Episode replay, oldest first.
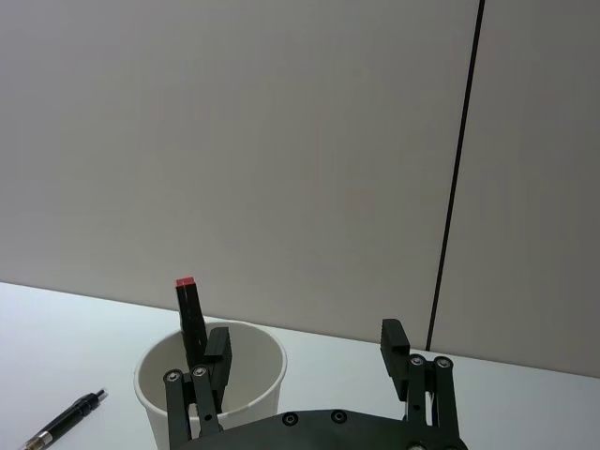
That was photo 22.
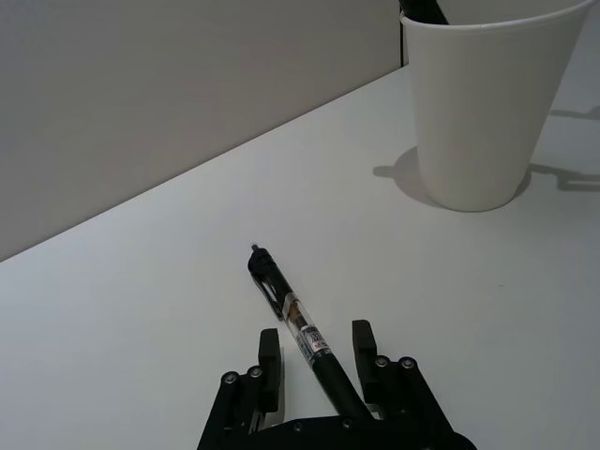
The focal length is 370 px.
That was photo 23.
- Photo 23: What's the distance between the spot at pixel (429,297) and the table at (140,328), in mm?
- approximately 169 mm
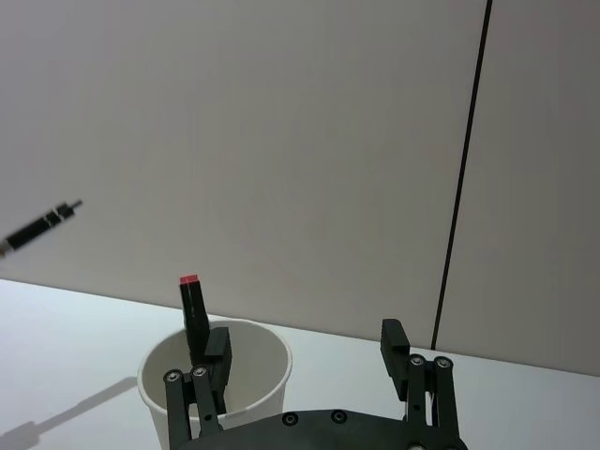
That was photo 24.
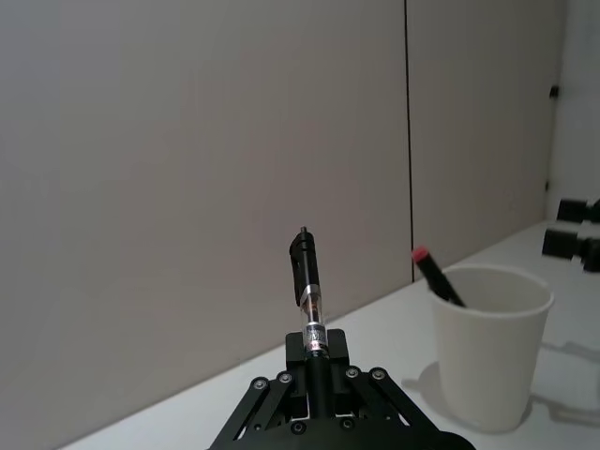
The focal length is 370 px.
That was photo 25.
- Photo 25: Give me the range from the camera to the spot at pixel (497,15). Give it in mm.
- approximately 561 mm
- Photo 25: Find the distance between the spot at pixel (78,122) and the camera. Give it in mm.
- approximately 288 mm
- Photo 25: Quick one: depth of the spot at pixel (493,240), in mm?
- approximately 669 mm
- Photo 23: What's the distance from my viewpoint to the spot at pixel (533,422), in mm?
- approximately 158 mm
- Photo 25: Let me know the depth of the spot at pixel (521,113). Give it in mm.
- approximately 640 mm
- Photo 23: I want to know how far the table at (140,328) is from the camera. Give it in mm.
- approximately 217 mm
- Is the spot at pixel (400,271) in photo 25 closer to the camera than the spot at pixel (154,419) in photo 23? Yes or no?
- no
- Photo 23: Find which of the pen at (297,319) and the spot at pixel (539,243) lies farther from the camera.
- the spot at pixel (539,243)
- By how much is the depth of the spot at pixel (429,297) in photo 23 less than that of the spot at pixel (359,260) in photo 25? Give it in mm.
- 278 mm
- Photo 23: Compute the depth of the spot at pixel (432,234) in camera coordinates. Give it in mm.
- approximately 245 mm
